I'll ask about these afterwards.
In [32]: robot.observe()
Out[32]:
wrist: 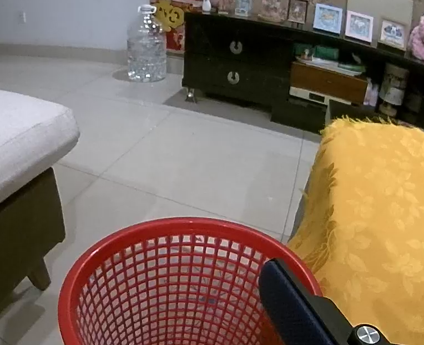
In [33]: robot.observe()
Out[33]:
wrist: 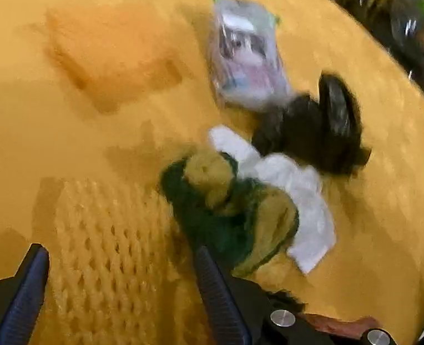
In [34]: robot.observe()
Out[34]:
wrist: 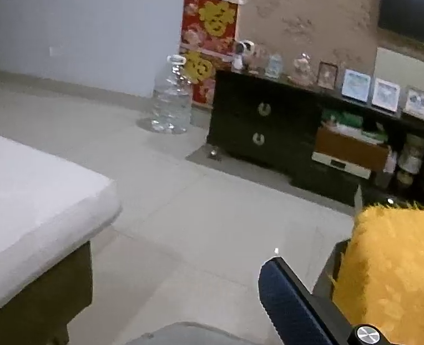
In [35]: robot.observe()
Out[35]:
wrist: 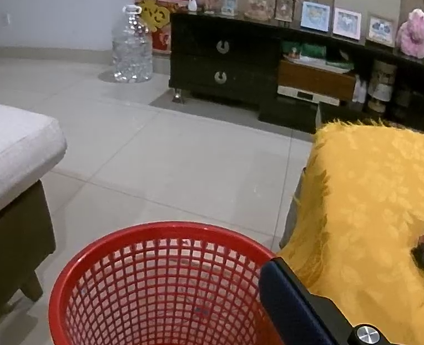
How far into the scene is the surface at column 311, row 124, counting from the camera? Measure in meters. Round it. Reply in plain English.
Its depth is about 1.5 meters.

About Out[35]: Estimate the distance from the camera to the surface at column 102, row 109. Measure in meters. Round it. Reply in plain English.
That's 1.5 meters.

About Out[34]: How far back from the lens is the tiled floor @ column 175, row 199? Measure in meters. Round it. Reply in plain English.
1.3 meters, roughly.

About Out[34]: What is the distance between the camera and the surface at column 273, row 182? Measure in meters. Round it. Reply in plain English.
I'd say 1.6 meters.

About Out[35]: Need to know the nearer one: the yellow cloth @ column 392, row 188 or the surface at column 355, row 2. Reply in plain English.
The yellow cloth @ column 392, row 188, I think.

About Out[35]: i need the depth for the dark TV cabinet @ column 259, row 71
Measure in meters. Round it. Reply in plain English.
1.5 meters from the camera.

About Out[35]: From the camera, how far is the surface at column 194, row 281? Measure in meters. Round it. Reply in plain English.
Depth: 0.4 meters.

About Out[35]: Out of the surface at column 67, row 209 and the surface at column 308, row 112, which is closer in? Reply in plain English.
the surface at column 67, row 209

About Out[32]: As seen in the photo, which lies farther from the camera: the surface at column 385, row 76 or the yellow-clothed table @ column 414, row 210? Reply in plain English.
The surface at column 385, row 76 is more distant.

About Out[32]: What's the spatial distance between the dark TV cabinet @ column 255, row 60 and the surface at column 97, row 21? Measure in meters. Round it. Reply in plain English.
Close to 1.2 meters.

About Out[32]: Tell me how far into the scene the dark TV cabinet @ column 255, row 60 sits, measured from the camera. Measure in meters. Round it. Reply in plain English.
Roughly 1.5 meters from the viewpoint.

